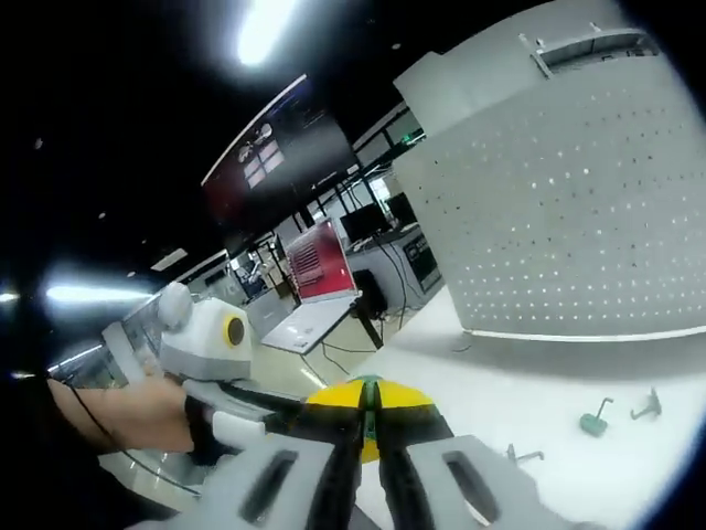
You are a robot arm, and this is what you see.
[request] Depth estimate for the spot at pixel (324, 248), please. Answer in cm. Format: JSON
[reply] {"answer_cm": 72}
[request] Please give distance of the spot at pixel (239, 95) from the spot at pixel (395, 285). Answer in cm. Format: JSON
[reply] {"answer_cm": 274}
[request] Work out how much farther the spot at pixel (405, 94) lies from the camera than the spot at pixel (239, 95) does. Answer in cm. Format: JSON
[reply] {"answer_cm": 67}
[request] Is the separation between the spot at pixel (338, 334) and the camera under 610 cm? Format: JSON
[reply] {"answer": true}
